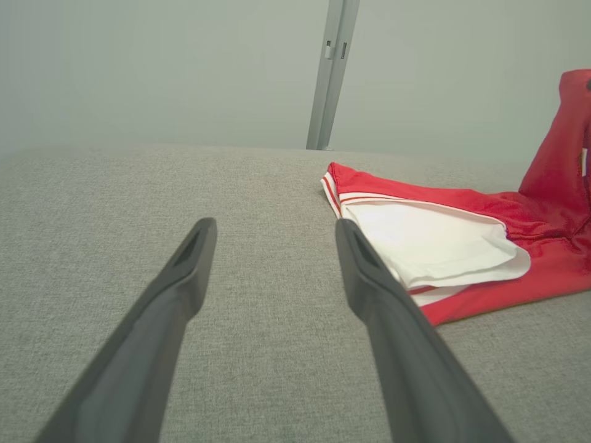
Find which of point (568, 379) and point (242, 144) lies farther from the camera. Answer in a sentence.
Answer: Point (242, 144) is the farther one.
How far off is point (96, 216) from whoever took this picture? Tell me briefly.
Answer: Somewhere near 273 mm.
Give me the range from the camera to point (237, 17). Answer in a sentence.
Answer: I'd say 614 mm.
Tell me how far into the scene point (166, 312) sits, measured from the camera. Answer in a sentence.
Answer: That's 69 mm.
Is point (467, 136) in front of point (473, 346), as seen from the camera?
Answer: No.
